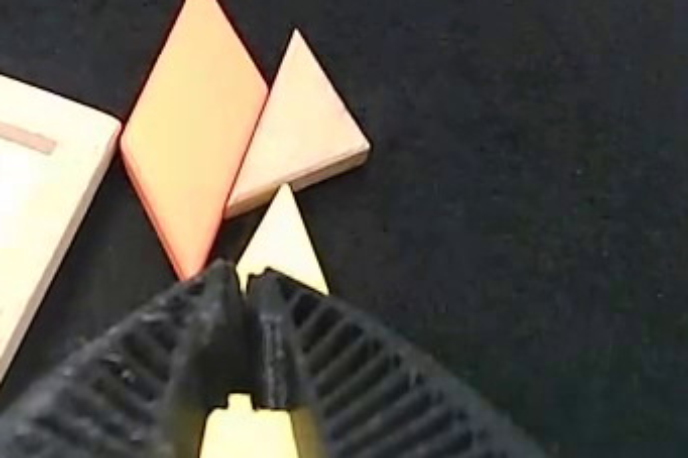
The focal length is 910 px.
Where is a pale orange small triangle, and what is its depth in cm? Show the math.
Pixel: (307, 140)
Edge pixels: (259, 123), (361, 161)
Span in the image = √((361 − 259)² + (161 − 123)²) = 109 px
Real span ≈ 2.3 cm
Distance from the camera = focal length × real span ÷ span in the image = 910 × 2.3 ÷ 109 = 19.2 cm
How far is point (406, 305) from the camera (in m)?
0.184
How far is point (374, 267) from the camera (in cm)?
18.7
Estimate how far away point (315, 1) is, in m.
0.215
